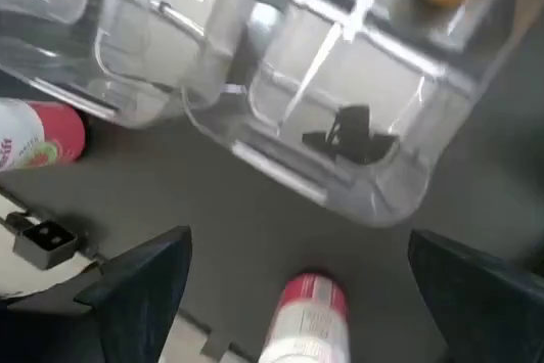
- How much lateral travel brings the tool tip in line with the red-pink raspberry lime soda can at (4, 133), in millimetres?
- Best guess: 226 millimetres to the left.
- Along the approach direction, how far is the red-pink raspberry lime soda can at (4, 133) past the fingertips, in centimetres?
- That'd be 16.6 centimetres.
